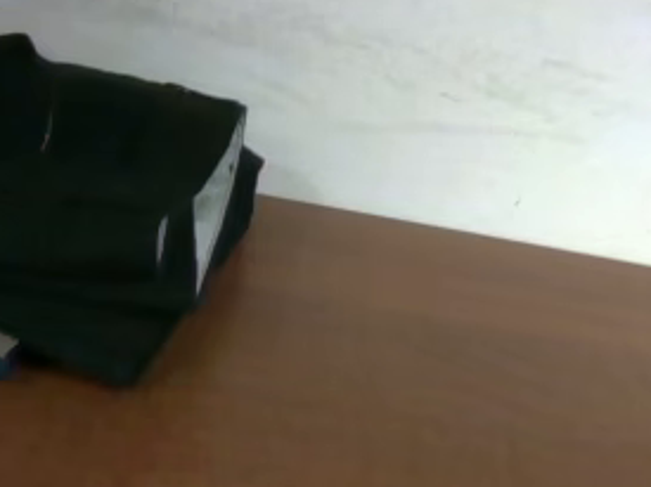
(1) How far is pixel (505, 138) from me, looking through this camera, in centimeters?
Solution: 60.4
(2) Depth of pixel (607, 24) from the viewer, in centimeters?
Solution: 56.2
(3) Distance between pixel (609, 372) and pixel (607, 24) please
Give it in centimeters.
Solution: 26.0
